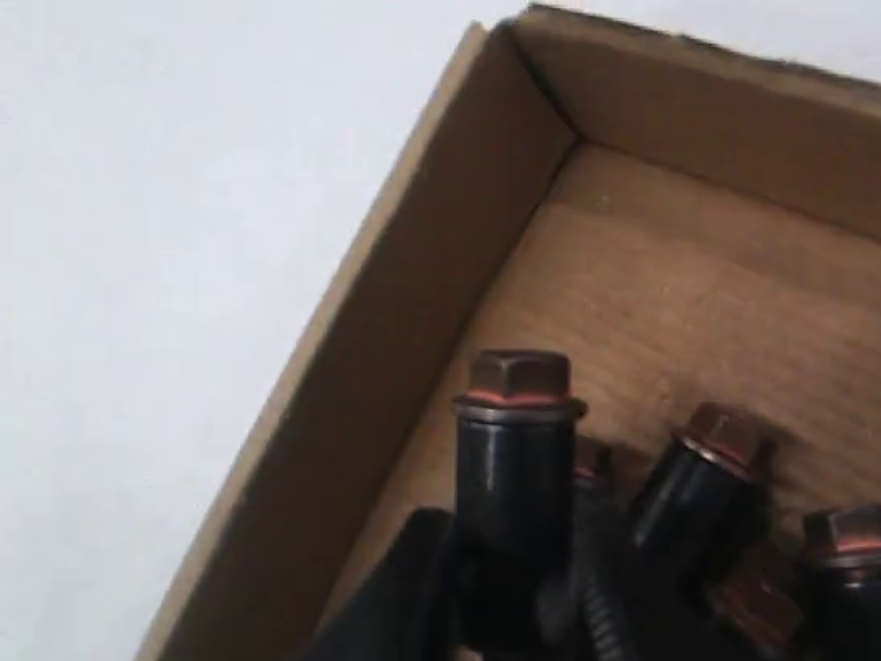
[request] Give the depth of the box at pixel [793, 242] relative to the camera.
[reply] Approximately 6 in.
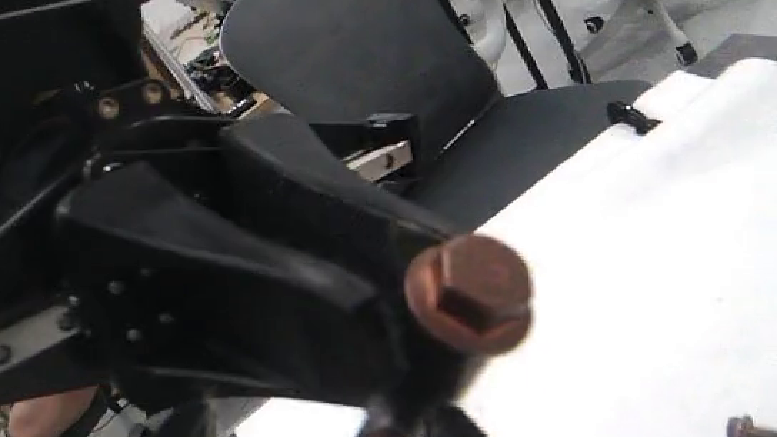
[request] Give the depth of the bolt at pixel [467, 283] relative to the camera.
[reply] Approximately 4 in.
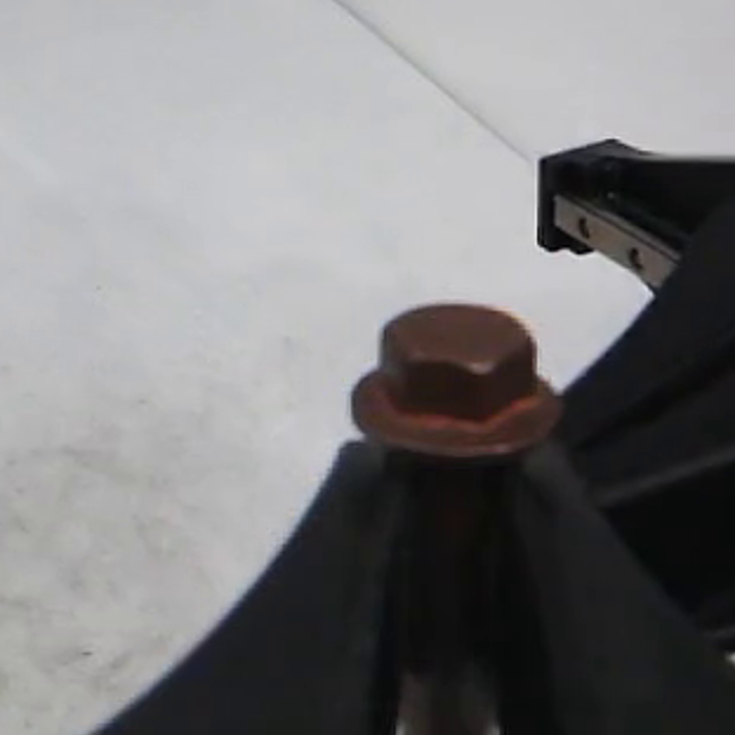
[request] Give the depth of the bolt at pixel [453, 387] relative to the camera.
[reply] Approximately 4 in.
